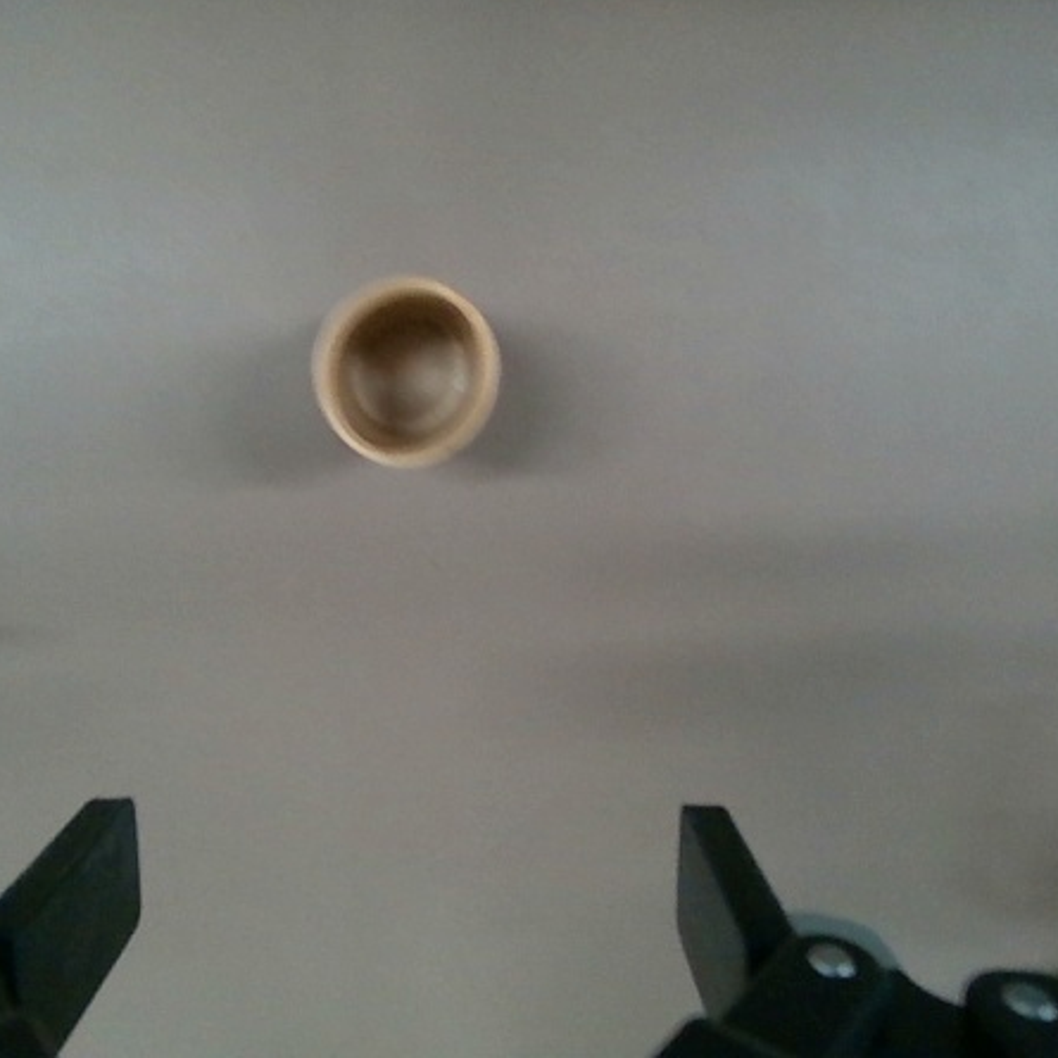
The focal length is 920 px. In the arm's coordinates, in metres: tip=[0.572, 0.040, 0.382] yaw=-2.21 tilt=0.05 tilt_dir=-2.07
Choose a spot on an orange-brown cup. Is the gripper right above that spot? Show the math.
Orange-brown cup: at (405, 369)
Where the gripper would land: (422, 521)
Offset right in the image ≈ -0.008 m
Offset up in the image ≈ 0.089 m
Image right, in the arm's axes = (cos(yaw), sin(yaw)) = (cos(-2.21), sin(-2.21)) = (-0.597, -0.803)
Image up, in the arm's axes = (-sin(yaw), cos(yaw)) = (0.803, -0.597)
Move = offset right * image right + offset up * image up = -0.008 * (-0.597, -0.803) + 0.089 * (0.803, -0.597) = (0.076, -0.047) m
New position = tip + move = (0.572, 0.040) + (0.076, -0.047) = (0.648, -0.007) m
Length of the move = sqrt(0.076^2 + (-0.047)^2) = 0.089 m
Lined up (within 0.02 m)? 0.089 >= 0.02, so no
